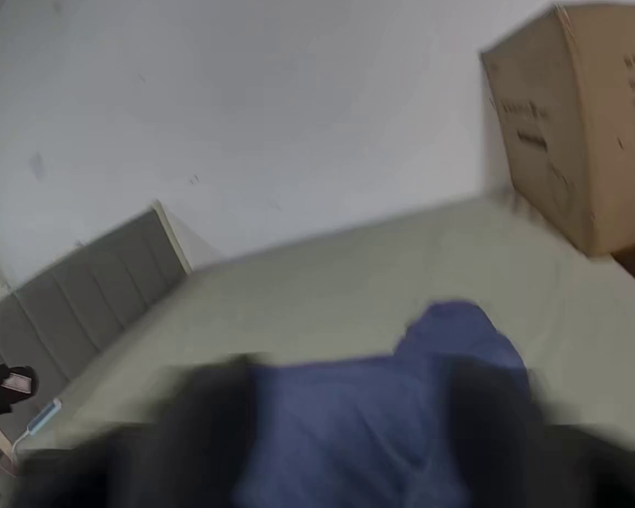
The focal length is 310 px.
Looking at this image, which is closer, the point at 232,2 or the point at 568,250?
the point at 568,250

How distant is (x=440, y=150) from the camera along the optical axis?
1.003 meters

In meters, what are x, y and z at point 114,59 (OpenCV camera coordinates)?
(-1.037, -0.919, 1.134)

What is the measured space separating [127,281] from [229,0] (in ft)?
3.891

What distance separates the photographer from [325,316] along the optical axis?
690 millimetres

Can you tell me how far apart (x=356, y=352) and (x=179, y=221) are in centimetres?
120.0

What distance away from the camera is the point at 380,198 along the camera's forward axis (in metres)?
1.137

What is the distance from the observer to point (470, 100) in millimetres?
896

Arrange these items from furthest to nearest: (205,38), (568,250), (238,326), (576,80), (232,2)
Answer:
1. (205,38)
2. (232,2)
3. (238,326)
4. (568,250)
5. (576,80)

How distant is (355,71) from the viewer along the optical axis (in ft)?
3.133

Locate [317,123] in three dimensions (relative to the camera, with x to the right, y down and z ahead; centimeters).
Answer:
(-0.7, -47.6, 107.2)

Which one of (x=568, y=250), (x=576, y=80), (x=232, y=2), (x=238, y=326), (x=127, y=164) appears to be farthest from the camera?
(x=127, y=164)

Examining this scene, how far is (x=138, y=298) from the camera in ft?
3.837

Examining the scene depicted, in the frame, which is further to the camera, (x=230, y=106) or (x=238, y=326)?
(x=230, y=106)

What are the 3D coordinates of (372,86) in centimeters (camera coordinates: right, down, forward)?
(18.1, -58.1, 96.5)

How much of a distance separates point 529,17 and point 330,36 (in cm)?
72.9

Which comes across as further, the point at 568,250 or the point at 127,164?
the point at 127,164

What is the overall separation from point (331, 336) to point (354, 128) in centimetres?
75.9

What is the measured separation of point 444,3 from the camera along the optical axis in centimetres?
76.2

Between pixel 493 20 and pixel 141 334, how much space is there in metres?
1.636

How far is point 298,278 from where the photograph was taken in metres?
0.937

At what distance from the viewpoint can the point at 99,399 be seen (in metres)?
0.666

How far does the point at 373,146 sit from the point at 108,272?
1.127 metres
